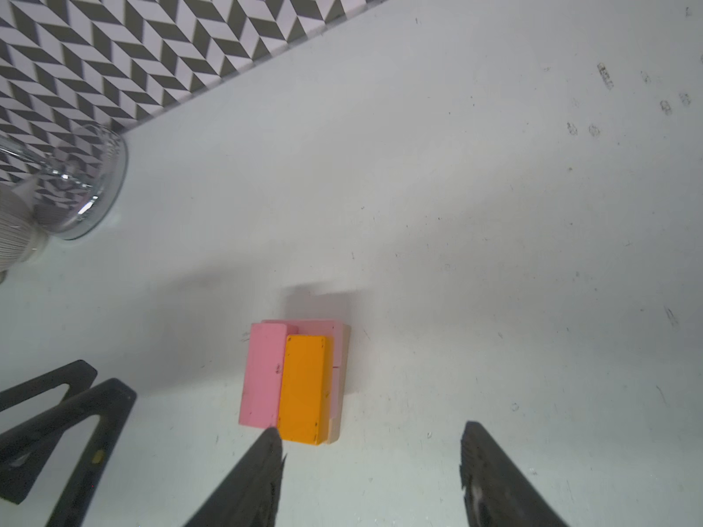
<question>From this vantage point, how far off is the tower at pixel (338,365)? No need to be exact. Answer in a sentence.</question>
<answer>Its depth is about 19 cm.</answer>
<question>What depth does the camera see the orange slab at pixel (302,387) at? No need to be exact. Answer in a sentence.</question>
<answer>The depth is 17 cm.</answer>
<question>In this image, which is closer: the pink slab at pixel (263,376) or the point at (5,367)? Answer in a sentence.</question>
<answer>The pink slab at pixel (263,376) sits closer.</answer>
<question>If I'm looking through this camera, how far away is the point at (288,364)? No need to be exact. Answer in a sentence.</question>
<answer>It's roughly 18 cm from the lens.</answer>
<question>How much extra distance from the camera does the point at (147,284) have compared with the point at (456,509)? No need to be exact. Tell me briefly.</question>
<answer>13 cm farther.</answer>
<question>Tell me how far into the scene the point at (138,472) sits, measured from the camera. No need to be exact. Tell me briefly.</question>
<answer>Somewhere near 24 cm.</answer>
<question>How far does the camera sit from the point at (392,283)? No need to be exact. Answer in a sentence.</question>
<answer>That's 21 cm.</answer>
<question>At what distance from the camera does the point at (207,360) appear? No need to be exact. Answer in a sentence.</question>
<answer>It's roughly 25 cm from the lens.</answer>
